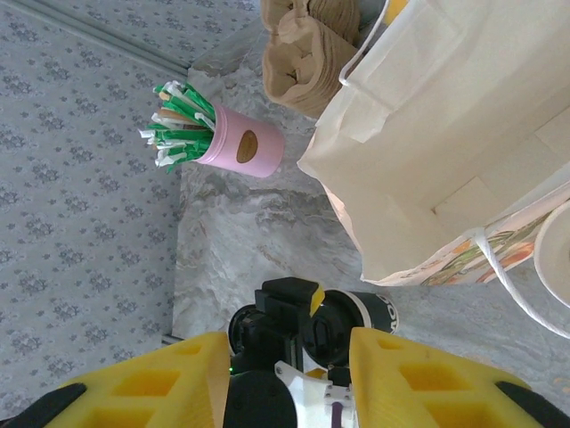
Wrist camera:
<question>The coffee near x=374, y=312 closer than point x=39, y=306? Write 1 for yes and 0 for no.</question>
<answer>1</answer>
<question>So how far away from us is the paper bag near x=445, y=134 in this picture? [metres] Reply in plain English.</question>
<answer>Relative to the camera, the paper bag near x=445, y=134 sits at a depth of 0.327m.</answer>
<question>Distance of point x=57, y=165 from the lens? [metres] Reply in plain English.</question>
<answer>The z-distance from the camera to point x=57, y=165 is 0.748m.</answer>
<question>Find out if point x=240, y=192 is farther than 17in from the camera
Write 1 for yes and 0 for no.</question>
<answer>1</answer>
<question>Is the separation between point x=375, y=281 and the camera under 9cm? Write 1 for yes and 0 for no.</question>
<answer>0</answer>
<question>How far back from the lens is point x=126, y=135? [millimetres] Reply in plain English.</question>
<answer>Point x=126, y=135 lies at roughly 863mm from the camera.</answer>
